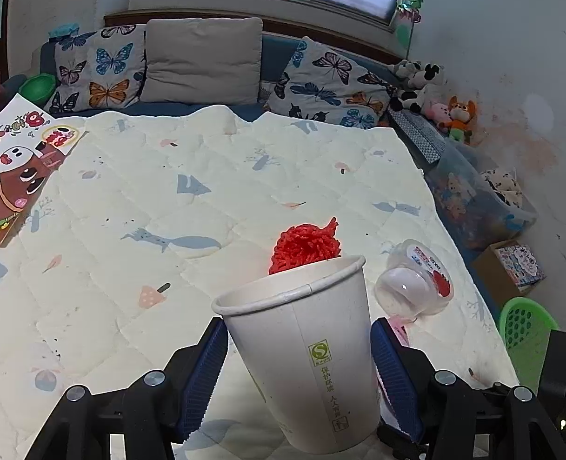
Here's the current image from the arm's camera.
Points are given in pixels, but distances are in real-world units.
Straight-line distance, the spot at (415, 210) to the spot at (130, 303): 0.41 metres.
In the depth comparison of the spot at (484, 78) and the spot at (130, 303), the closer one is the spot at (130, 303).
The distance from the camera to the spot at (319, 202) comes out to 0.37 metres.
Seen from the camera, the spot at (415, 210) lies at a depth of 0.42 metres.
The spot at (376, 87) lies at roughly 1.37 metres from the camera.
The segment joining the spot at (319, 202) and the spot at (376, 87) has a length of 1.33 metres.
